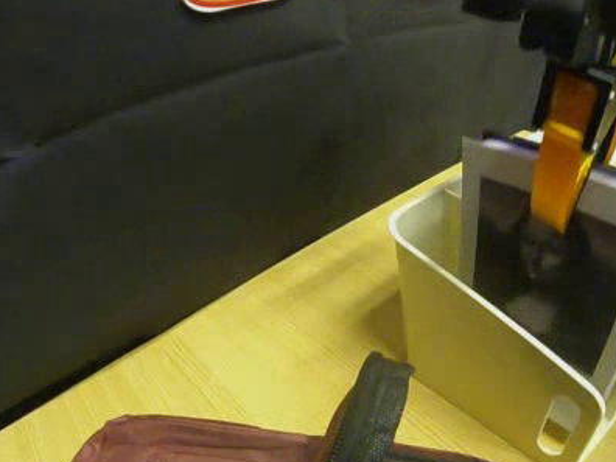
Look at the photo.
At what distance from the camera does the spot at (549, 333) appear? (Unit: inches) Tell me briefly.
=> Seen from the camera, the spot at (549, 333) lies at a depth of 13.6in.
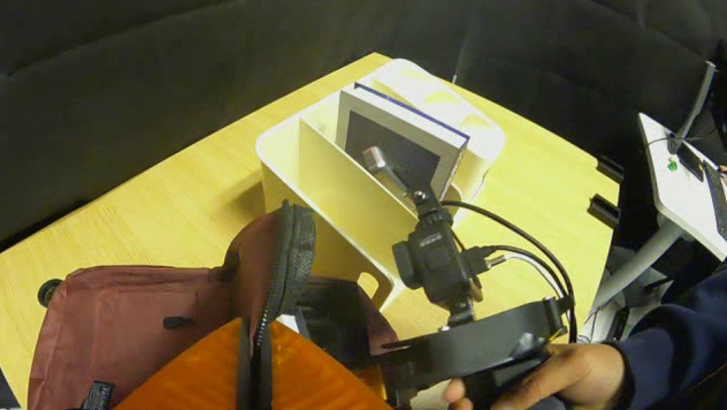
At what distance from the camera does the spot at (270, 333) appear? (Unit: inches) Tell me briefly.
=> Seen from the camera, the spot at (270, 333) lies at a depth of 5.0in.
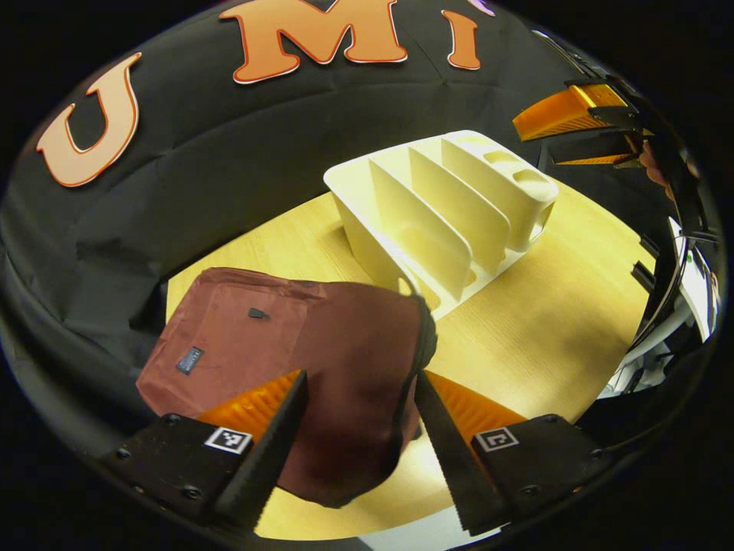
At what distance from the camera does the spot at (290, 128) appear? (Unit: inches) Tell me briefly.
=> Seen from the camera, the spot at (290, 128) lies at a depth of 15.4in.
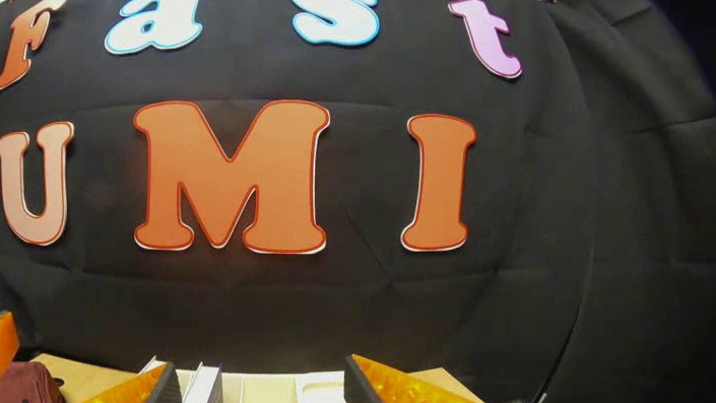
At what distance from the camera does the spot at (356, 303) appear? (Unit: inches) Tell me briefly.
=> Seen from the camera, the spot at (356, 303) lies at a depth of 24.5in.
